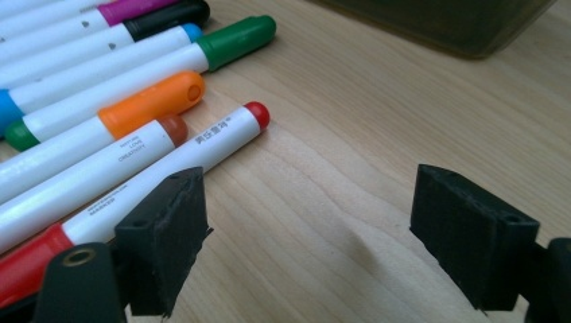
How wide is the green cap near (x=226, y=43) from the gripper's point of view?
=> 16 mm
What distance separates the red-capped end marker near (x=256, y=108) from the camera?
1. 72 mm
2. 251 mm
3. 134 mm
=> 3. 134 mm
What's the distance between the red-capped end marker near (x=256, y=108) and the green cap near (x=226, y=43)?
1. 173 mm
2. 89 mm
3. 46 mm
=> 3. 46 mm
